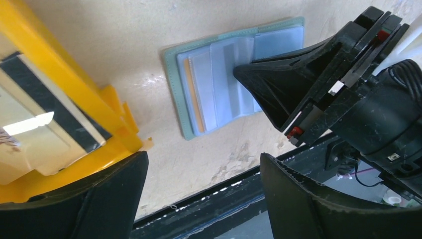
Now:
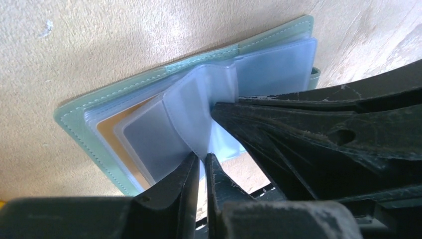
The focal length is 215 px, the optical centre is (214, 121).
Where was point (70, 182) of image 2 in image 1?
[155, 108]
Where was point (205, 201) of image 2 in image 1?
[229, 159]
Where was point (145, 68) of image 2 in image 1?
[209, 35]
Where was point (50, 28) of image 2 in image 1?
[174, 7]
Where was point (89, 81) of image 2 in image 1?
[182, 38]
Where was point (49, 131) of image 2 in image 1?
[156, 66]
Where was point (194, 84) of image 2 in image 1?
[234, 48]
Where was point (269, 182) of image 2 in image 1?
[277, 155]
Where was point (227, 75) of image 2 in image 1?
[252, 44]
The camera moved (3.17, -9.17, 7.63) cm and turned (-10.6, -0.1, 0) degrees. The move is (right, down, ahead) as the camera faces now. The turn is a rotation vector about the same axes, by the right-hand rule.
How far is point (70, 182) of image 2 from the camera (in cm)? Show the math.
In image 1: (155, 108)
Lens distortion: small
Corrected for the turn = (155, 108) rotated by (10.6, 0.1, 0) degrees = (154, 67)
Disparity in y = 67 - 182 = -115 px
Pixels from centre = 67 - 121 = -54 px
Depth = (focal length · move down - pixels from centre · move ahead) / disparity = (215 · (-9.17) - (-54) · 7.63) / (-115) = (-1971.55 - (-412.02)) / (-115) = -1559.53 / (-115) = 13.6 cm
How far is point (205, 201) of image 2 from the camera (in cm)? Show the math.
In image 1: (229, 159)
Lens distortion: small
Corrected for the turn = (229, 159) rotated by (10.6, 0.1, 0) degrees = (229, 119)
Disparity in y = 119 - 201 = -82 px
Pixels from centre = 119 - 121 = -2 px
Depth = (focal length · move down - pixels from centre · move ahead) / disparity = (215 · (-9.17) - (-2) · 7.63) / (-82) = (-1971.55 - (-15.26)) / (-82) = -1956.29 / (-82) = 23.9 cm
